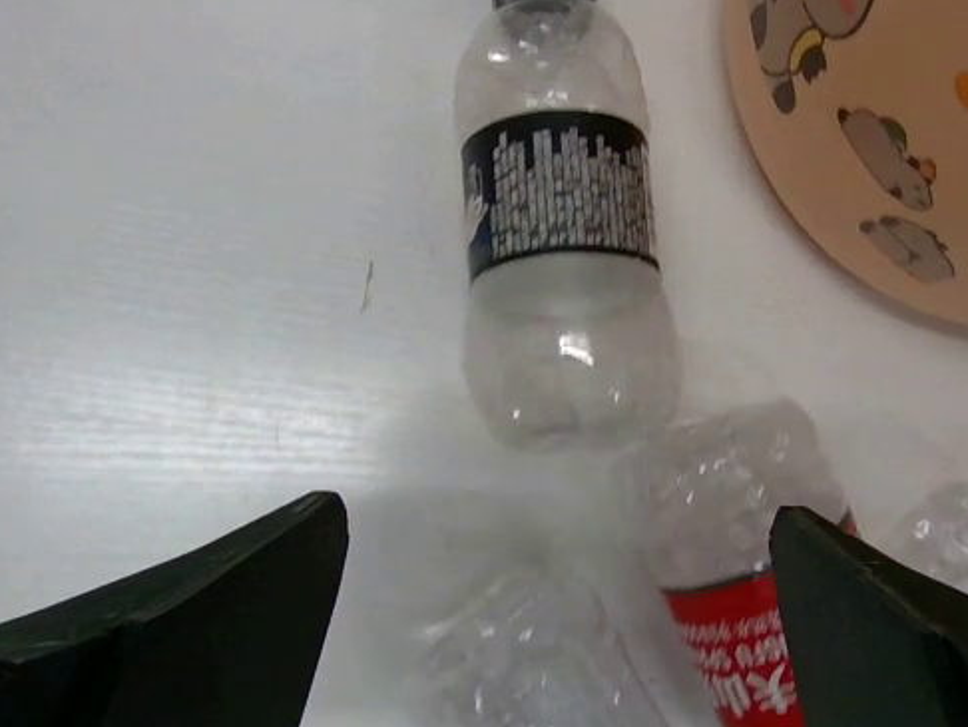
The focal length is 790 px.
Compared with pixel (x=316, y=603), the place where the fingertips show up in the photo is higher.
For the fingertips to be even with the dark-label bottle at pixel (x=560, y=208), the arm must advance 9.4 centimetres.
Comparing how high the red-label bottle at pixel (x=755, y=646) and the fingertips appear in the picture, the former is lower.
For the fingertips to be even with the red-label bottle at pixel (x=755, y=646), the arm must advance 0.9 centimetres.
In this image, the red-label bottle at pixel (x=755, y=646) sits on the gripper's right.
